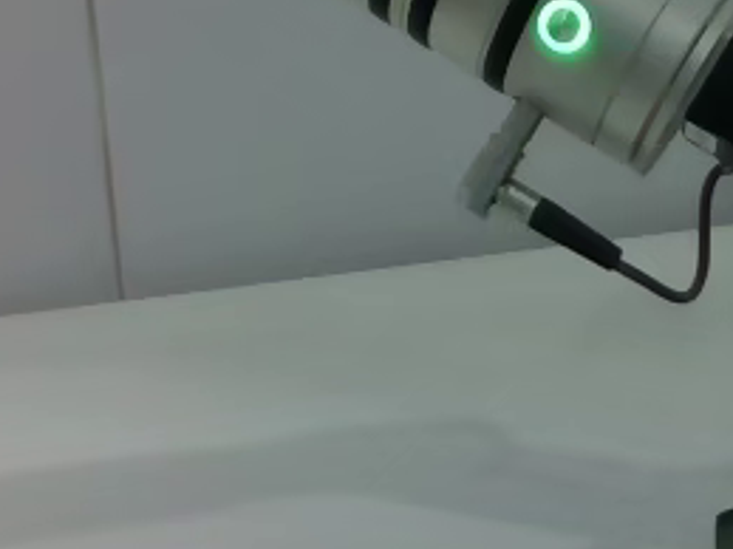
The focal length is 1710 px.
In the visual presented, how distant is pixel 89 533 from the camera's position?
20.30 inches

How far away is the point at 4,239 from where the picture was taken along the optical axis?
0.737 meters

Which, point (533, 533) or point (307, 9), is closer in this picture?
point (533, 533)

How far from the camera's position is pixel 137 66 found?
737 millimetres

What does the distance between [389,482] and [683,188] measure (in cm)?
37.7

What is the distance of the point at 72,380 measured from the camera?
649 mm

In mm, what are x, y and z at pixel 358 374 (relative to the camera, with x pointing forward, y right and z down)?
(647, -3, 38)

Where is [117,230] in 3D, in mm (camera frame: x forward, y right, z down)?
(753, -106, -19)

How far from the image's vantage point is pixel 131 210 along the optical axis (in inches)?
29.69

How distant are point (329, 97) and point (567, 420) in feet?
0.790

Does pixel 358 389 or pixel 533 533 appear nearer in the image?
pixel 533 533

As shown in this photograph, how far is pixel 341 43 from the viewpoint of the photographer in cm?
77.2

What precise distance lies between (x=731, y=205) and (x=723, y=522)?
440 millimetres

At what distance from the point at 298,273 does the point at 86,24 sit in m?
0.149

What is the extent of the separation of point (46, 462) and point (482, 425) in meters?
0.144

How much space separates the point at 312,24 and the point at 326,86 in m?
0.029

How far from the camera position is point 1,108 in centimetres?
72.2

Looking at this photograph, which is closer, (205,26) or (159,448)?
(159,448)

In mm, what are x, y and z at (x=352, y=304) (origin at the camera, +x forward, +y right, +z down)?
(741, -6, 13)

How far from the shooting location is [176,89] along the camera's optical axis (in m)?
0.746

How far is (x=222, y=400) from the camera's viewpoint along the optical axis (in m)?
0.624
